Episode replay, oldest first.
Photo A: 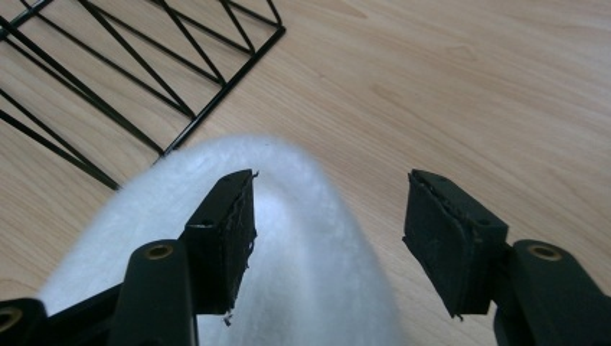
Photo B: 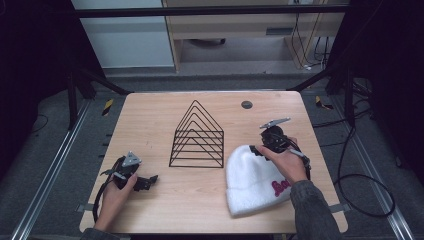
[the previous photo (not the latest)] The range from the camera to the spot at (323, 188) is 7 in.
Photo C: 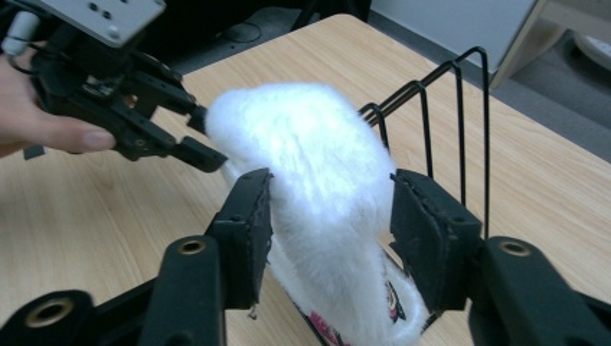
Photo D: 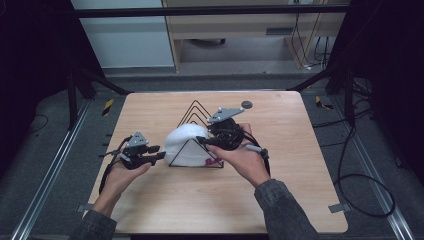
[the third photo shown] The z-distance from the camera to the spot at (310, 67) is 19 in.
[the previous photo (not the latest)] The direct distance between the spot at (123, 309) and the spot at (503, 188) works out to 15 in.
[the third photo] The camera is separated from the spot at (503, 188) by 13 in.
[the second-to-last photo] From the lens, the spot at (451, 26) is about 53 in away.
